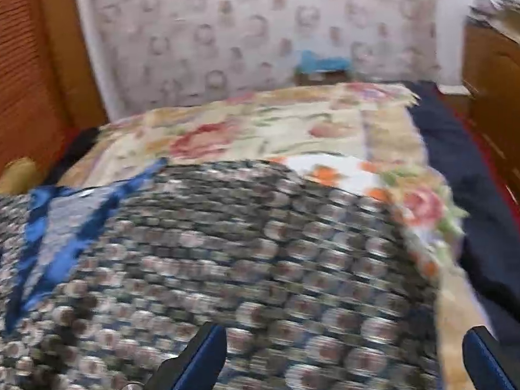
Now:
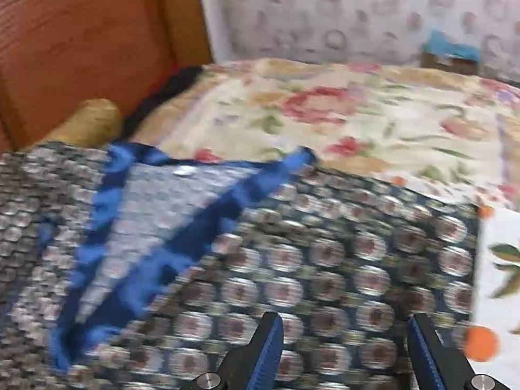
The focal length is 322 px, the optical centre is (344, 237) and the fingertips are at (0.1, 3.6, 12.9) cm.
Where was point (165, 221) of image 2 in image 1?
[75, 222]
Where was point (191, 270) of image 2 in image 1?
[92, 244]
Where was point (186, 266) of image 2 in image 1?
[89, 243]
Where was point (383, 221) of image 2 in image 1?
[208, 185]
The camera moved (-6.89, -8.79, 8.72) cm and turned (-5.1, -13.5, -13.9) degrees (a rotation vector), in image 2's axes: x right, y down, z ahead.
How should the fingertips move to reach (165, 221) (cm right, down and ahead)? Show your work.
Same point in image 1: (75, 222)
Lens distortion: too large to triangulate
Estimated depth ≈ 22.5 cm
Right of the camera ≈ -14.1 cm
Down from the camera ≈ -1.2 cm
Offset = (right, down, depth) − fingertips = (-14.1, -1.2, 22.5) − (0.1, 3.6, 12.9) = (-14.2, -4.8, 9.6) cm
Between the fingers? no
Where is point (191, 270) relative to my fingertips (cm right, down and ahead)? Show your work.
Same point in image 1: (92, 244)
Lens distortion: too large to triangulate
Estimated depth ≈ 19.2 cm
Right of the camera ≈ -10.0 cm
Down from the camera ≈ 2.1 cm
Offset = (right, down, depth) − fingertips = (-10.0, 2.1, 19.2) − (0.1, 3.6, 12.9) = (-10.1, -1.5, 6.3) cm
Between the fingers? no
